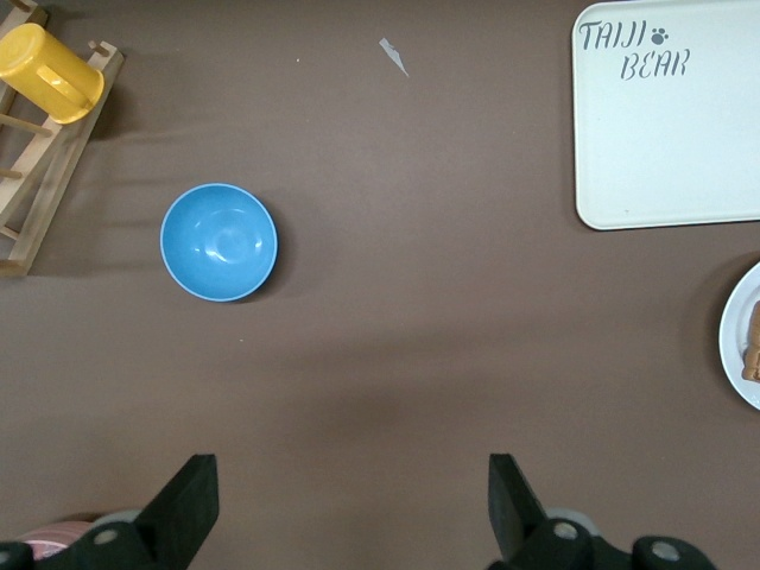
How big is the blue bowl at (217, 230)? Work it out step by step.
Real size ≈ 13.6 cm
Edge pixels: (219, 183), (219, 301)
Size in the image = 301 - 183 = 118 px
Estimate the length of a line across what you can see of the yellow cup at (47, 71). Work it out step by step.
Real size ≈ 6.4 cm
Edge pixels: (27, 98), (66, 48)
Size in the image = √((66 - 27)² + (98 - 48)²) = 63 px
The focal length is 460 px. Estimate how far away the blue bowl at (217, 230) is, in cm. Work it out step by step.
Distance = focal length · real size / size in the image = 460 · 13.6 / 118 = 53.0 cm
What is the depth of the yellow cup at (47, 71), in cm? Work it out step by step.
Distance = focal length · real size / size in the image = 460 · 6.4 / 63 = 46.7 cm
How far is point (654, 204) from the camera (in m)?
0.564
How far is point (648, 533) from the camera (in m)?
0.605
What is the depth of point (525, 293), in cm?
57.7
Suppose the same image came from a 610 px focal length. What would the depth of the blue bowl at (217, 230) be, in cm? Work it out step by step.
Distance = focal length · real size / size in the image = 610 · 13.6 / 118 = 70.3 cm
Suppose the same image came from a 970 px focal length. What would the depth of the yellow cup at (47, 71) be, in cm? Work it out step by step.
Distance = focal length · real size / size in the image = 970 · 6.4 / 63 = 98.5 cm
